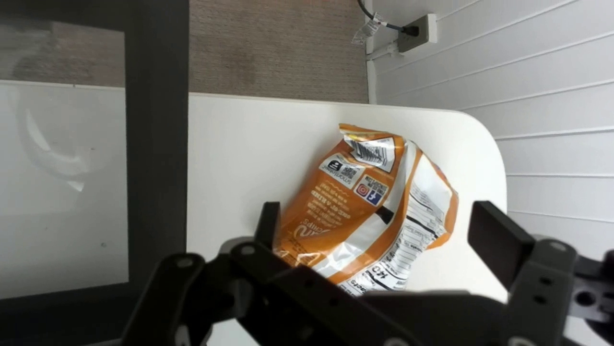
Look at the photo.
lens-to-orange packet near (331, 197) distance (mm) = 252
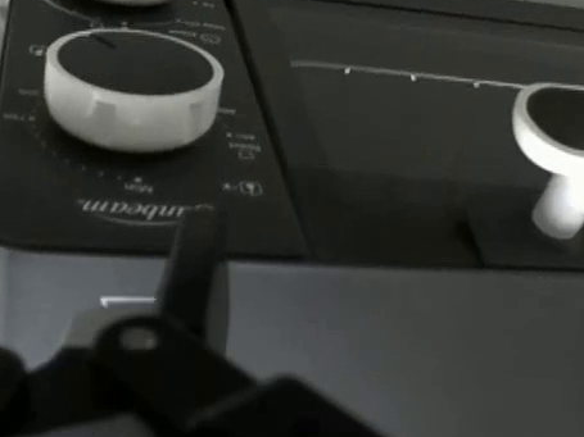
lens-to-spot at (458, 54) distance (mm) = 347
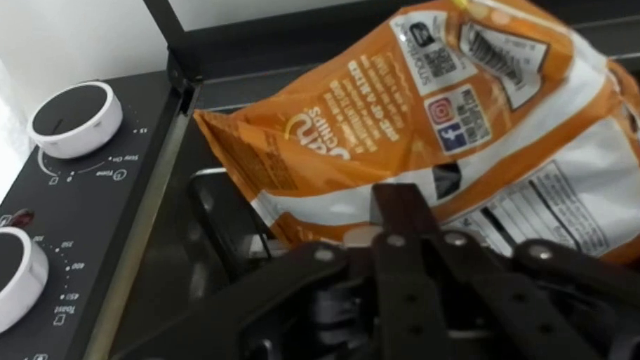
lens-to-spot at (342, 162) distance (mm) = 167
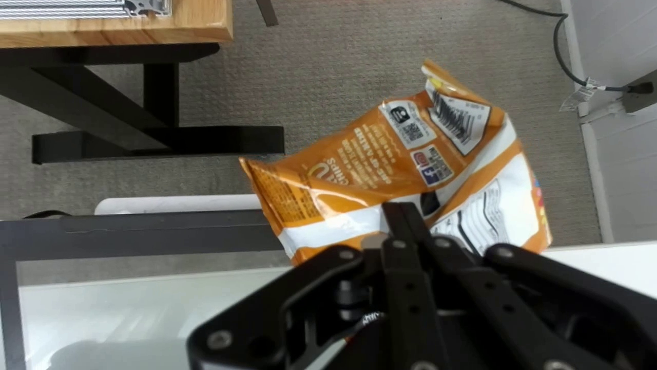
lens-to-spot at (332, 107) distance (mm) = 1107
